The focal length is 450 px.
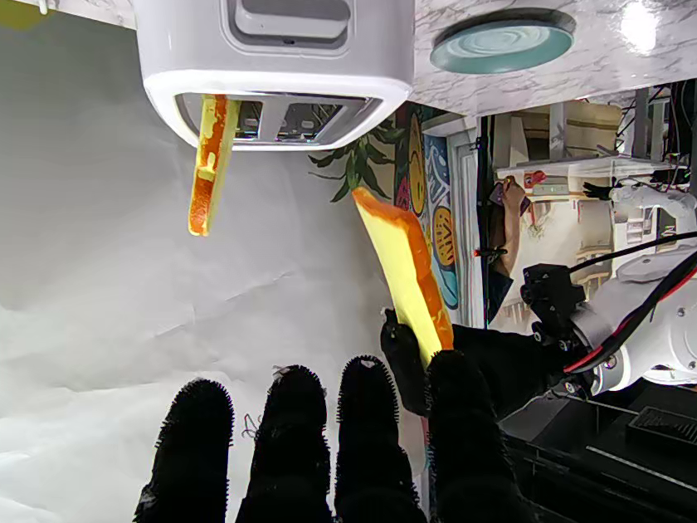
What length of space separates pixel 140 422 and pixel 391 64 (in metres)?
0.693

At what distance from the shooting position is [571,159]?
96.60 inches

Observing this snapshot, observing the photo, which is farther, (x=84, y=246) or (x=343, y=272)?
(x=343, y=272)

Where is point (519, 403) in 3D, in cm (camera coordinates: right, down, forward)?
(13.3, 11.0, 34.2)

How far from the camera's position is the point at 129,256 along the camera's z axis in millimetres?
715

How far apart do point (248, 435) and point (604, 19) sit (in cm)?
84.6

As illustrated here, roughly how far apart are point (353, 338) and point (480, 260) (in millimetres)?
595

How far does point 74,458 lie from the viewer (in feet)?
2.130

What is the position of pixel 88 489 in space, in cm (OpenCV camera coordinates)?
(-37.0, 32.5, 65.7)

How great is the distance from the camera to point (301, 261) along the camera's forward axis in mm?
954

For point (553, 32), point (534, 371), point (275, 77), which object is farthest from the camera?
point (553, 32)

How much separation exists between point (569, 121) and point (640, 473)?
2.835m

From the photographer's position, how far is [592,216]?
3537mm

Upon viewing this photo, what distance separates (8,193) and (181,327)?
0.981 feet

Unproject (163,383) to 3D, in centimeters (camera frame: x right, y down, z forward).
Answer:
(-29.4, 19.4, 73.5)

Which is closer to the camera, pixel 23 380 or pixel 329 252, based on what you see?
pixel 23 380

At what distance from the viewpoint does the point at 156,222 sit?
746 millimetres

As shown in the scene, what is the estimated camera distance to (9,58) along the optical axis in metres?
0.673

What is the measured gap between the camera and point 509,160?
2.696 m

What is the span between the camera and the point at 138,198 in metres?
0.735

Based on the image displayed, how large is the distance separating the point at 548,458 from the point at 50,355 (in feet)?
13.602

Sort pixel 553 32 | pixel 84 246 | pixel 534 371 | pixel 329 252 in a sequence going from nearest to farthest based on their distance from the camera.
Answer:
pixel 534 371 → pixel 553 32 → pixel 84 246 → pixel 329 252

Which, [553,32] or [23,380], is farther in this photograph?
[23,380]
